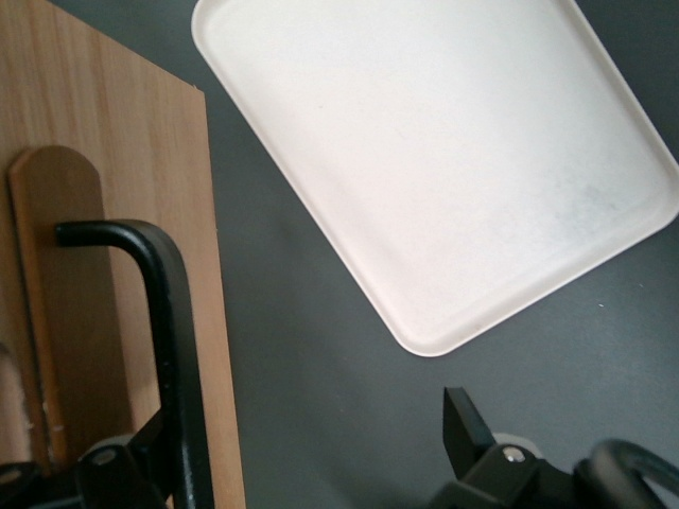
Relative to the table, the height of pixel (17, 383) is 29.0 cm.
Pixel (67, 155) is 26.2 cm above the table.
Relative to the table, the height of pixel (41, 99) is 26.2 cm.
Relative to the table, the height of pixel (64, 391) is 28.1 cm.
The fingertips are 23.4 cm off the table.
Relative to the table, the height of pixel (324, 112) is 0.0 cm.
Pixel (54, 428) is 28.6 cm above the table.
